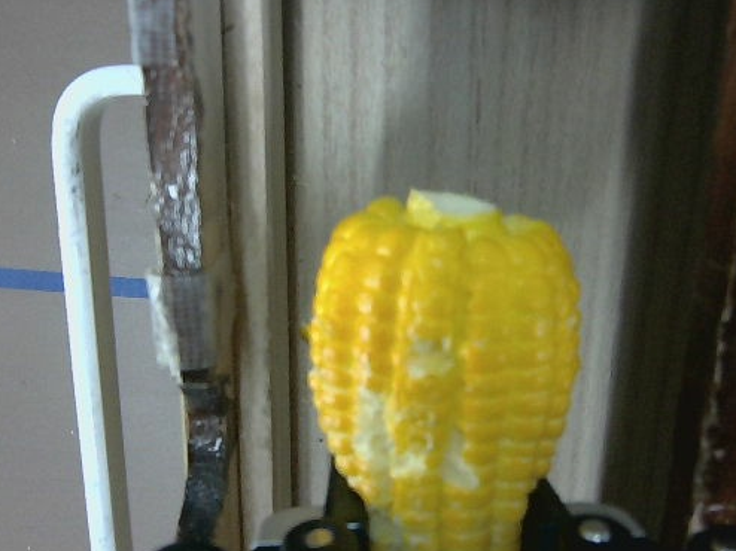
Cam-frame TCP up/down to face the corn - Up.
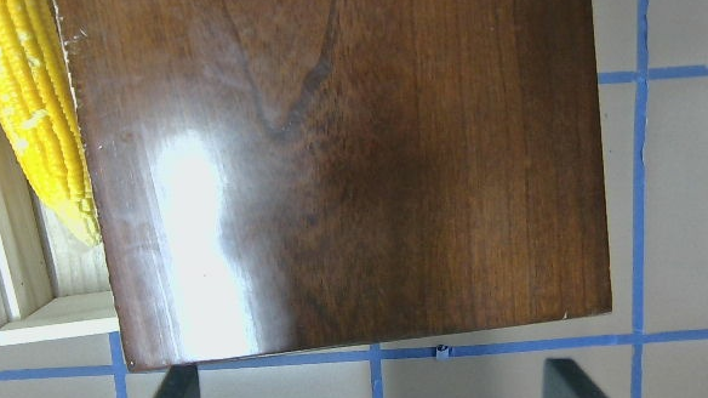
Cam-frame TCP up/down to face the corn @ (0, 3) - Up.
